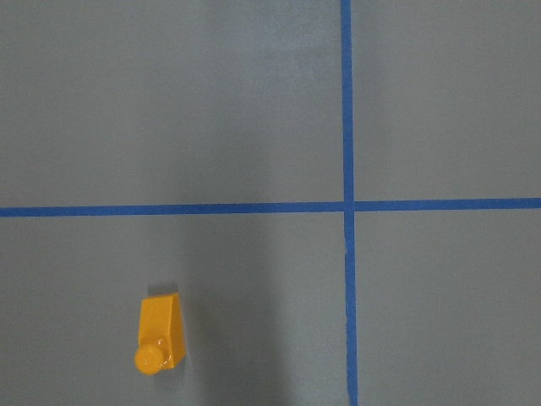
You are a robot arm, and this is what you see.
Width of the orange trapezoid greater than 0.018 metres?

yes

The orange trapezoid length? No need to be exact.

0.07 metres

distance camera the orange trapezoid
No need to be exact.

0.36 metres

